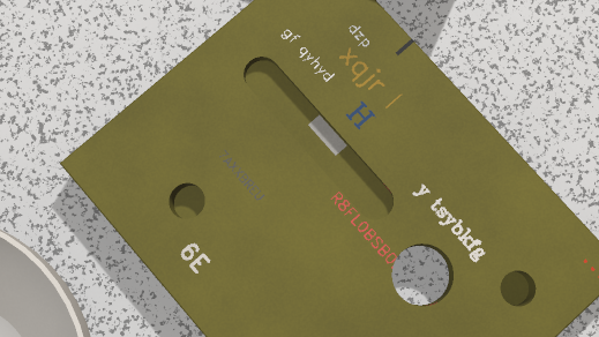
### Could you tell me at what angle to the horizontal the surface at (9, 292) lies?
Approx. 30°

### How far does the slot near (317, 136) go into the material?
Approx. 0.5 centimeters

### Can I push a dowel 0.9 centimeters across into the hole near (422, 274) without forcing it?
Yes

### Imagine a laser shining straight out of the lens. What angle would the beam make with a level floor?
Approx. 82°

